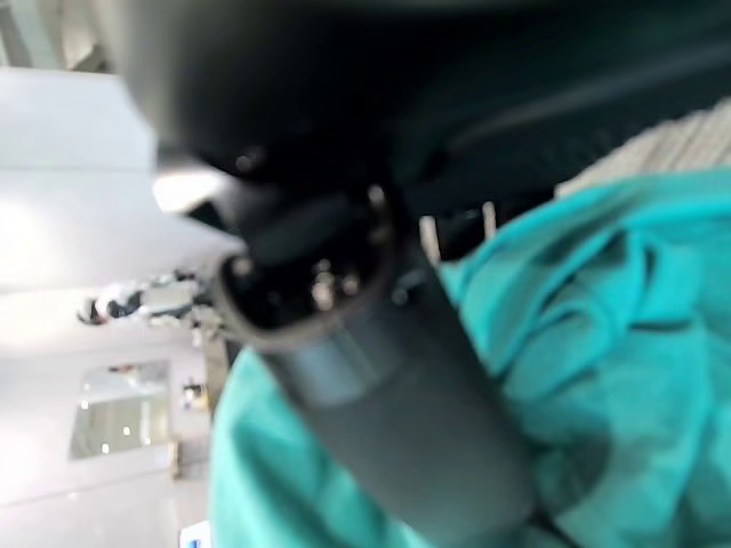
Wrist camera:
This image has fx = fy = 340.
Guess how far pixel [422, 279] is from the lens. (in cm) The depth is 6.2 cm.
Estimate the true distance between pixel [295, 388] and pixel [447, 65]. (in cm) Best guess: 5.9 cm.
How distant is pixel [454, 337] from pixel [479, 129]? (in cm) Roughly 3.9 cm.
